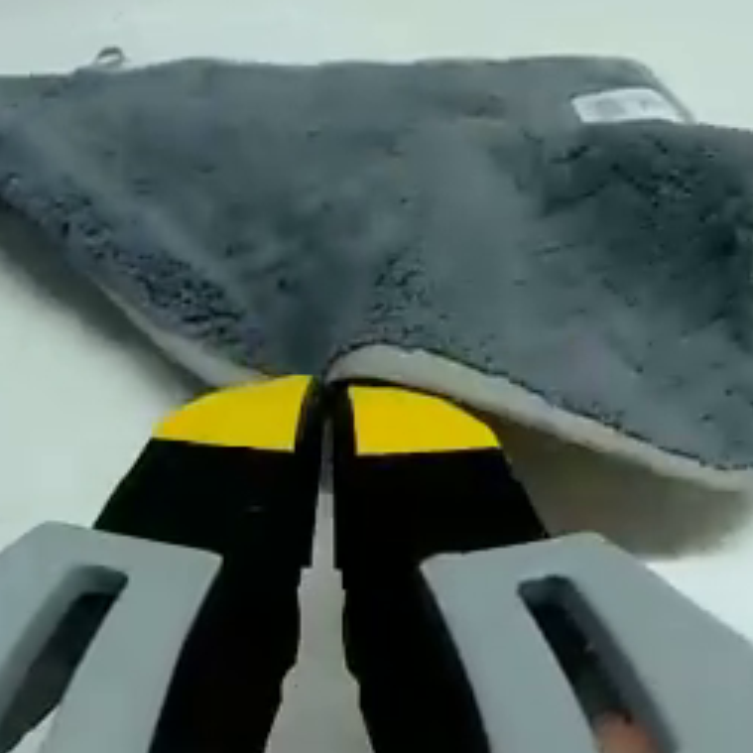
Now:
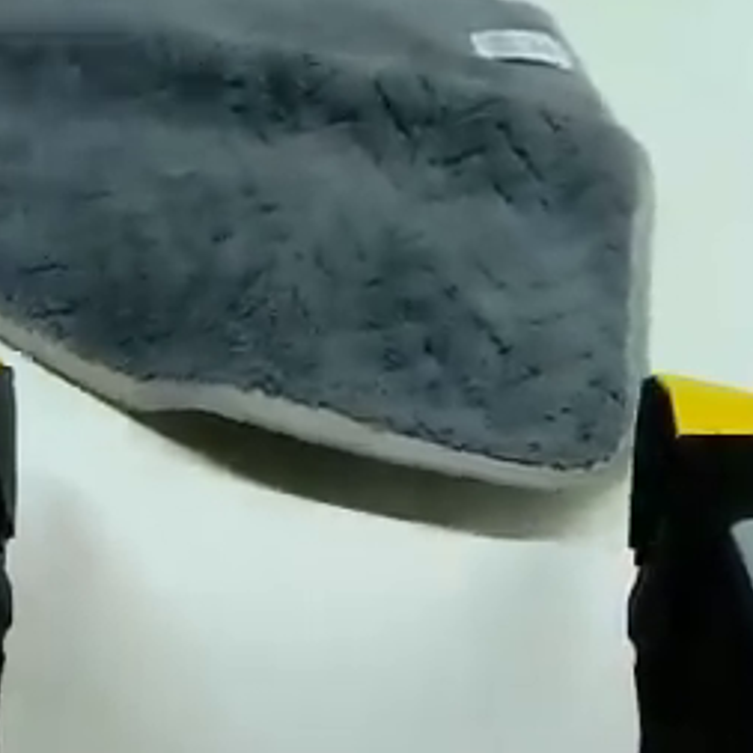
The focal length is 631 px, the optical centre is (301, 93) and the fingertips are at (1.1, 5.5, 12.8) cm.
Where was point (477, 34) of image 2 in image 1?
[579, 99]
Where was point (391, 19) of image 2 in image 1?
[487, 96]
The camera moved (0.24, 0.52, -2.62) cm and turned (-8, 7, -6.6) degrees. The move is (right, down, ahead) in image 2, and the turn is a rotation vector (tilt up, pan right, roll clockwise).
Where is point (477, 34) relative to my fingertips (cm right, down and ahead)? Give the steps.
In image 1: (579, 99)
Lens distortion: too large to triangulate
Depth by eye ≈ 30.6 cm
Right of the camera ≈ 8.8 cm
Down from the camera ≈ -3.0 cm
From the fingertips = (right, down, depth) - fingertips = (8.8, -3.0, 30.6) - (1.1, 5.5, 12.8) = (7.7, -8.5, 17.8) cm
Would closing now pinch that exact spot? no
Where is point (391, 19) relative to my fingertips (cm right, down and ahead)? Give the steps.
In image 1: (487, 96)
Lens distortion: too large to triangulate
Depth by eye ≈ 31.0 cm
Right of the camera = (x - centre x) * depth / focal length = (391 - 301) * 31.0 / 631 = 4.4 cm
Down from the camera = (y - centre y) * depth / focal length = (19 - 93) * 31.0 / 631 = -3.6 cm
From the fingertips = (right, down, depth) - fingertips = (4.4, -3.6, 31.0) - (1.1, 5.5, 12.8) = (3.3, -9.1, 18.2) cm
Would closing now pinch that exact spot? no
